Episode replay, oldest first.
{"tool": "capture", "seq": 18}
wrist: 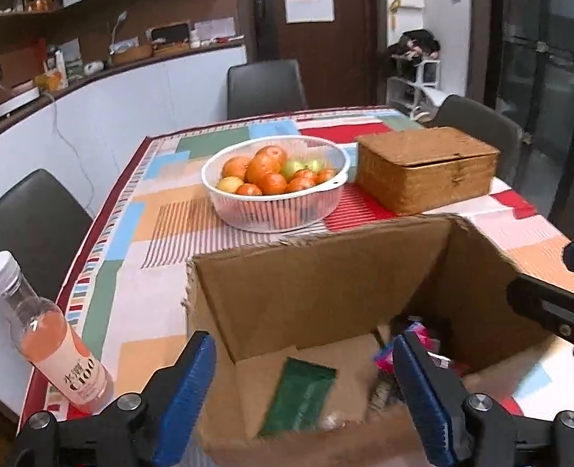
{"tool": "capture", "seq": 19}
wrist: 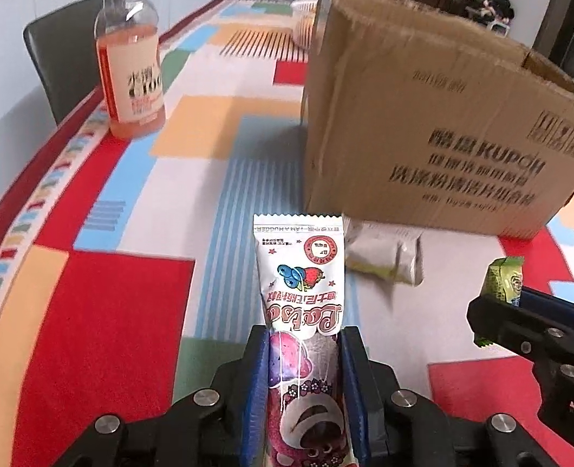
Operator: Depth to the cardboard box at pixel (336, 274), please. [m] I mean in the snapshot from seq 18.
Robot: 0.279 m
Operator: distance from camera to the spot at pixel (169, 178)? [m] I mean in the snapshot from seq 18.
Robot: 0.753 m
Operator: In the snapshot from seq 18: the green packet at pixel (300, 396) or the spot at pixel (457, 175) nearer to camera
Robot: the green packet at pixel (300, 396)
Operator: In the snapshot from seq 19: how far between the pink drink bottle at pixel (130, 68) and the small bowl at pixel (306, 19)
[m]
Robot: 0.347 m
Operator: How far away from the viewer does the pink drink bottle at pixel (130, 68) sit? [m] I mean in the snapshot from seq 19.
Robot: 0.253 m
